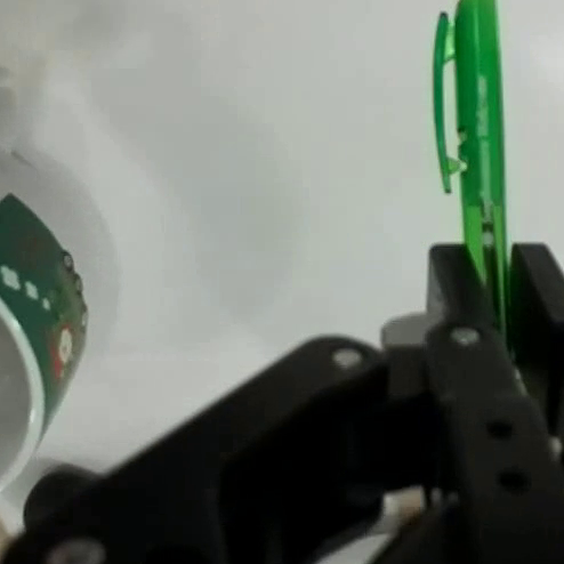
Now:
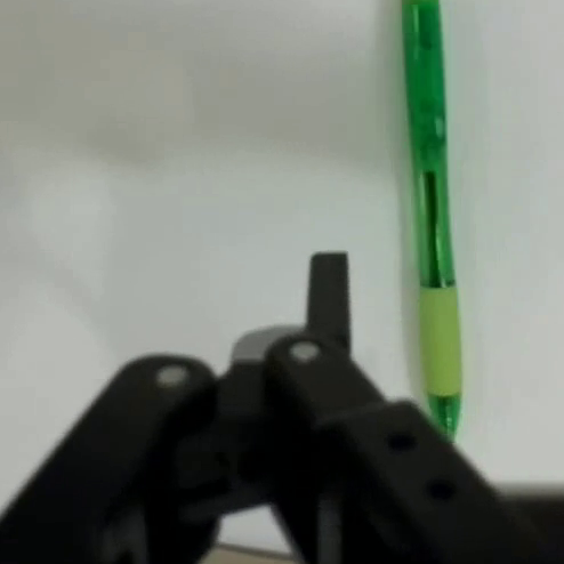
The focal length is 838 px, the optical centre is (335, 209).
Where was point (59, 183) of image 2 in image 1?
[310, 148]
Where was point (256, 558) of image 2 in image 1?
hidden
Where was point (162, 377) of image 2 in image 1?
on the gripper
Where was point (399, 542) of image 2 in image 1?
on the gripper
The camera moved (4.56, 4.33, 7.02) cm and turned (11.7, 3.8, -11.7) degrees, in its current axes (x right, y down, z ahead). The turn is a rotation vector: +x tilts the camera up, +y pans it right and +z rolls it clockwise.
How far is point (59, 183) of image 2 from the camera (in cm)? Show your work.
Same point in image 1: (310, 148)
Lens distortion: small
Corrected for the turn = (310, 148) rotated by (-11.7, -3.8, 11.7) degrees = (250, 309)
Parallax in x = 250 − 59 = 191 px
Pixels from centre = 250 − 335 = -85 px
Depth = (focal length × move right − pixels from centre × move ahead) ÷ parallax = (838 × 4.56 − (-85) × 7.02) ÷ 191 = (3821.28 − (-596.7)) ÷ 191 = 4417.98 ÷ 191 = 23.1 cm
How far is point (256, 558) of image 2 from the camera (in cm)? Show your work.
Same point in image 1: hidden, so can't triangulate
Estimated depth ≈ 25.2 cm
